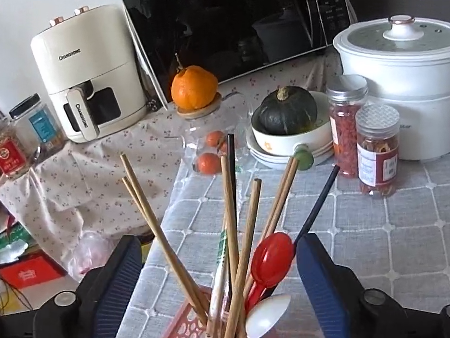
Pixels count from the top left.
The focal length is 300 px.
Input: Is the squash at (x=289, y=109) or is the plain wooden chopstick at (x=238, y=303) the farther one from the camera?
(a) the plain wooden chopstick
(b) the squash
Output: (b) the squash
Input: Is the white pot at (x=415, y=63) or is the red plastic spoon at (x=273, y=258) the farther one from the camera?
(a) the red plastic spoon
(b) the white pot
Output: (b) the white pot
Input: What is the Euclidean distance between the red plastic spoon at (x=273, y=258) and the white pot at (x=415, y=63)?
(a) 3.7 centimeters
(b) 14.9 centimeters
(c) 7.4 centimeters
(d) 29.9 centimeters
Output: (d) 29.9 centimeters
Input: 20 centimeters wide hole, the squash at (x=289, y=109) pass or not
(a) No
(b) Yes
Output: (b) Yes
